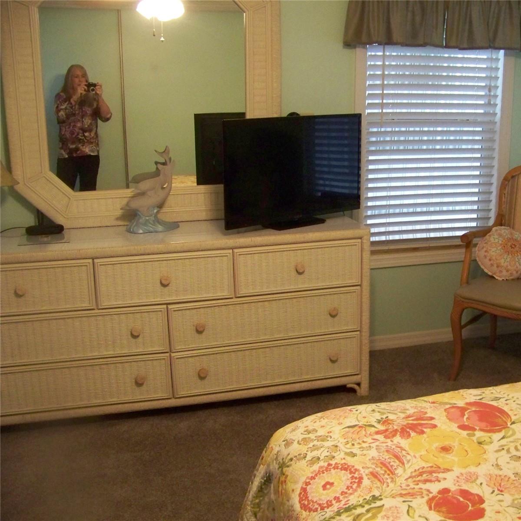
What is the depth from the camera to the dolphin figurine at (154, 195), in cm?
298.5
